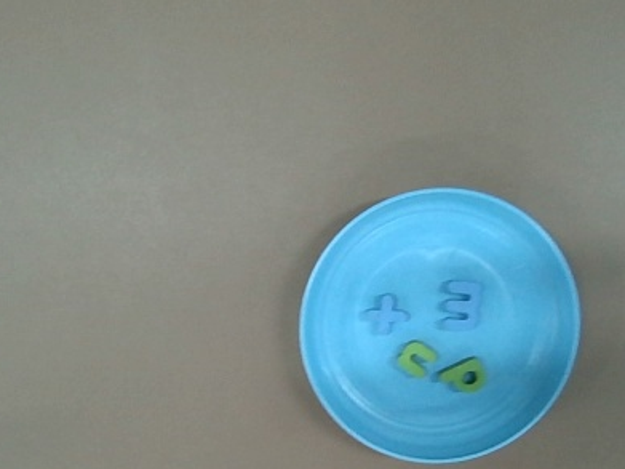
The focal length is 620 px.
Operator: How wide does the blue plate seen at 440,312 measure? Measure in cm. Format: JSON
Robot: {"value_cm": 19.9}
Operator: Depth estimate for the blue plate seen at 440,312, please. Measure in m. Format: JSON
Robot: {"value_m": 0.464}
